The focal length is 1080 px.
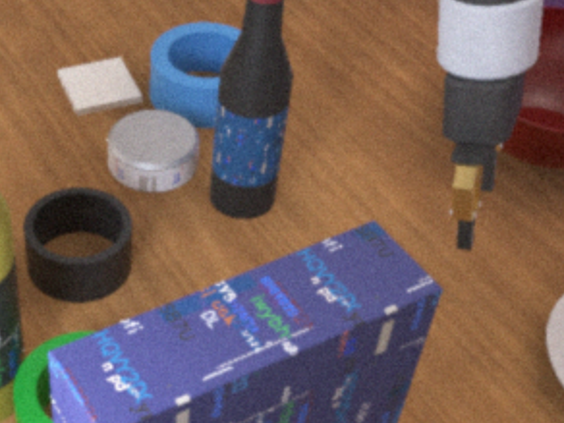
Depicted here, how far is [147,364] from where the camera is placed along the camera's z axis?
19.27 inches

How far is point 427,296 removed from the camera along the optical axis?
0.542 metres

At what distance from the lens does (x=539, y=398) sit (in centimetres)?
87.0

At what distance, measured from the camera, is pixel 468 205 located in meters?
0.813

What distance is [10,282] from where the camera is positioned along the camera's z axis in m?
0.711

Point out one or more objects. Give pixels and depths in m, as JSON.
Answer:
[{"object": "tile", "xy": [99, 85], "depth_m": 1.084}]
